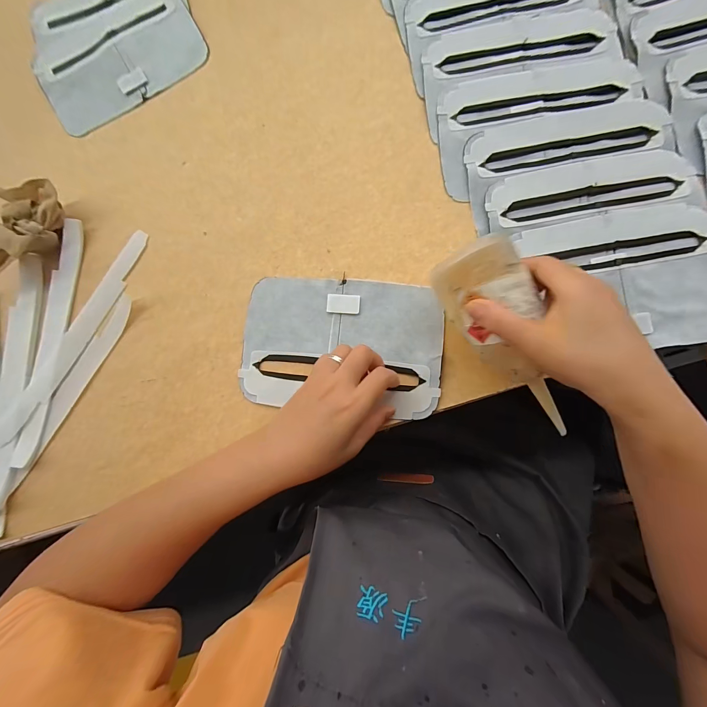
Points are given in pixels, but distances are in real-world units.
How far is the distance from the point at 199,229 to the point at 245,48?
0.220 m

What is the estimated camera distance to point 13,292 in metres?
0.355

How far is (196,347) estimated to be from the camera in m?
0.331

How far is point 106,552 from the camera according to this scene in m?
0.230

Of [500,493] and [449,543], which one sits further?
[500,493]

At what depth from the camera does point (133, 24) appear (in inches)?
14.98

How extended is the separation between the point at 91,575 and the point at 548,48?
0.616m

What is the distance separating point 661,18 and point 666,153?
0.141m

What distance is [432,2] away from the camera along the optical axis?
0.350m

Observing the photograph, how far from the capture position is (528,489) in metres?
0.453

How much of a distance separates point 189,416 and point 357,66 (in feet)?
1.373

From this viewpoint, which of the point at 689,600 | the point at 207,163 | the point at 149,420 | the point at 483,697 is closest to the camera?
the point at 483,697

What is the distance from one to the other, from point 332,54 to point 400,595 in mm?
510

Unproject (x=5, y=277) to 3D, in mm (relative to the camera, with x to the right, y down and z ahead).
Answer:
(-376, -82, 348)

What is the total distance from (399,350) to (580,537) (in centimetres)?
37.8

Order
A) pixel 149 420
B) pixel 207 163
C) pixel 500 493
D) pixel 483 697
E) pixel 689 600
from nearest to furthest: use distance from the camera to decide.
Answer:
pixel 483 697
pixel 689 600
pixel 149 420
pixel 207 163
pixel 500 493

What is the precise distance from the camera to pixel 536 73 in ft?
1.078

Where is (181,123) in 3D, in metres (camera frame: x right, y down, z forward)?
(-0.196, -0.261, 0.367)

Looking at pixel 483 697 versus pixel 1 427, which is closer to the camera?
pixel 483 697

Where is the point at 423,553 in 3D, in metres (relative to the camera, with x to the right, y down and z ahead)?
(0.048, 0.138, 0.222)

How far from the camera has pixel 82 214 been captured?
360mm

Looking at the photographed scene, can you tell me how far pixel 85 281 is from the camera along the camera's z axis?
0.353 metres

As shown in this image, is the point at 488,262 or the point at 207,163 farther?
the point at 207,163
